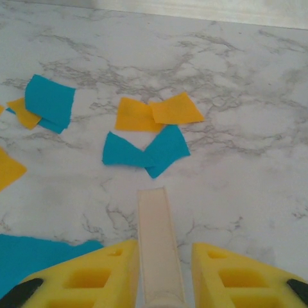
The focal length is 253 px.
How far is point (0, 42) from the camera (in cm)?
35.1
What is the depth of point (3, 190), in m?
0.259
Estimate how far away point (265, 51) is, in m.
0.417
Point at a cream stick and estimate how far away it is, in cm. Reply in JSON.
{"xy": [153, 211], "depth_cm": 9.9}
